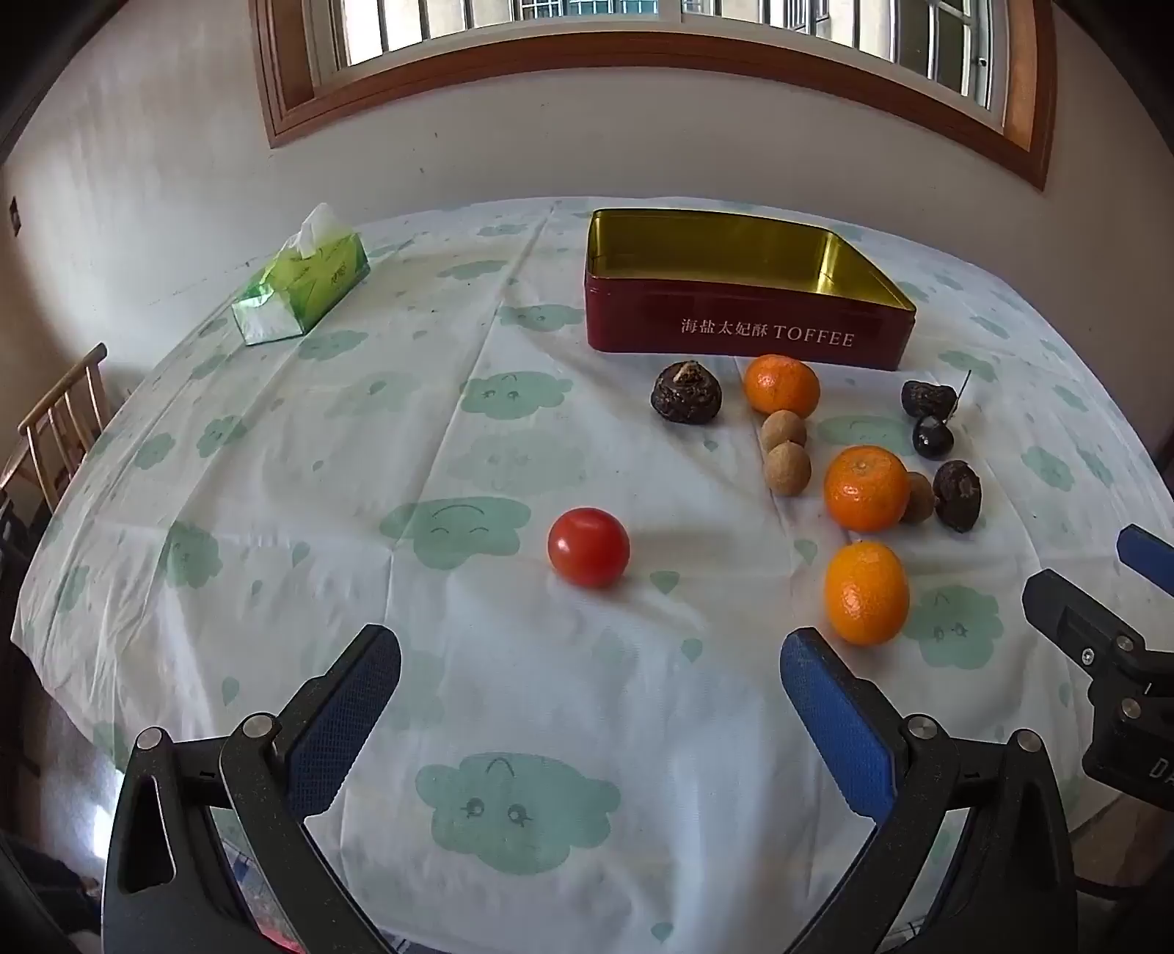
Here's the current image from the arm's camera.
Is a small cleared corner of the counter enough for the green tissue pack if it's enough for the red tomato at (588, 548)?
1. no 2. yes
1
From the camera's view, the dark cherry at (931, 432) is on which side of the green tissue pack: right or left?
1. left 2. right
2
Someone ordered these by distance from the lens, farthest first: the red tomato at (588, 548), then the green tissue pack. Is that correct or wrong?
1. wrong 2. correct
1
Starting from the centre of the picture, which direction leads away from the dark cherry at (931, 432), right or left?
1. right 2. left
2
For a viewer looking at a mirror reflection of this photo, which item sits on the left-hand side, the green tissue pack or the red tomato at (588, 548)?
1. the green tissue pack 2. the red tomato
2
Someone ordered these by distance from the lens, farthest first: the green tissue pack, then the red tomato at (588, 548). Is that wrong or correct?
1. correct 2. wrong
1
